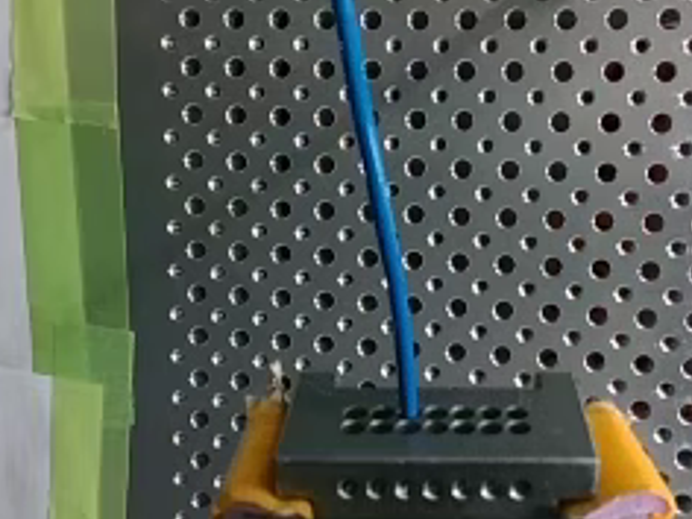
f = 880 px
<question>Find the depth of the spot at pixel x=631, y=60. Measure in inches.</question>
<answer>It's 13.8 inches away.</answer>
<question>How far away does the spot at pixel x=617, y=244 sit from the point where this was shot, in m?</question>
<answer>Depth: 0.360 metres.</answer>
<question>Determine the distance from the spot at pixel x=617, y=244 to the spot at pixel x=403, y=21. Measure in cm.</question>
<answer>About 12.8 centimetres, straight-line.</answer>
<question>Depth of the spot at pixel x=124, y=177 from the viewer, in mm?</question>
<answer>About 412 millimetres from the camera.</answer>
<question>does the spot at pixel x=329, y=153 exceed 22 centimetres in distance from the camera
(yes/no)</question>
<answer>Yes</answer>
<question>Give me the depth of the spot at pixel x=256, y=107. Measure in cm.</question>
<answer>Maybe 39.2 centimetres.</answer>
